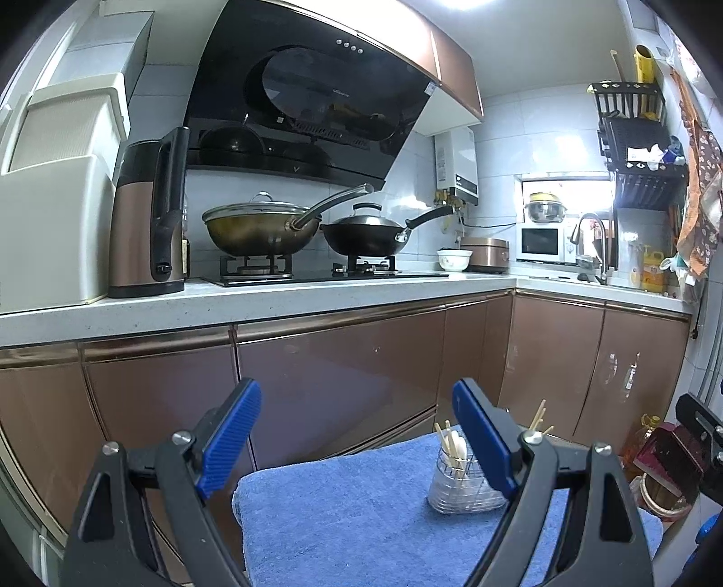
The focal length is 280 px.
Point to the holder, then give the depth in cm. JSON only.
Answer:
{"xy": [461, 479], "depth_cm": 32.6}

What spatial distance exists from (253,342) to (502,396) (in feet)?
4.113

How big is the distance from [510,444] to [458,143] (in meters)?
1.840

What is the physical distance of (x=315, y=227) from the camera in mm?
727

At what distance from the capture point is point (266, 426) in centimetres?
45.1

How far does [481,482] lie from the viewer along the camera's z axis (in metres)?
0.319

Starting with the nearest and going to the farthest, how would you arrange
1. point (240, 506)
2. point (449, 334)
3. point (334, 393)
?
1. point (240, 506)
2. point (334, 393)
3. point (449, 334)

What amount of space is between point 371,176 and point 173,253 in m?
0.992

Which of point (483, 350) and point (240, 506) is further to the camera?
point (483, 350)

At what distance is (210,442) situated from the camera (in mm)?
70

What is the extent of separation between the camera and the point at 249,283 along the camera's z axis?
0.507m

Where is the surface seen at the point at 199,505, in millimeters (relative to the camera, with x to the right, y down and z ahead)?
(-38, 48, 45)

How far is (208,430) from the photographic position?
0.075 meters

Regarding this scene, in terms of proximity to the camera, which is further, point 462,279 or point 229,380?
point 462,279

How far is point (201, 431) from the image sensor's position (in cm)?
7.4

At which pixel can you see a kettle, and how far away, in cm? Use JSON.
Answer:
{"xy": [149, 217], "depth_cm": 32.3}

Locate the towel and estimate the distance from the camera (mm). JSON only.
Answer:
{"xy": [353, 510], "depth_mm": 365}

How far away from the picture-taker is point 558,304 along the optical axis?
970 millimetres

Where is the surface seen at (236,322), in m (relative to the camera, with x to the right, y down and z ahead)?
(-0.190, 0.029, 0.402)

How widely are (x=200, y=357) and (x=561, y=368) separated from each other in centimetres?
130.0
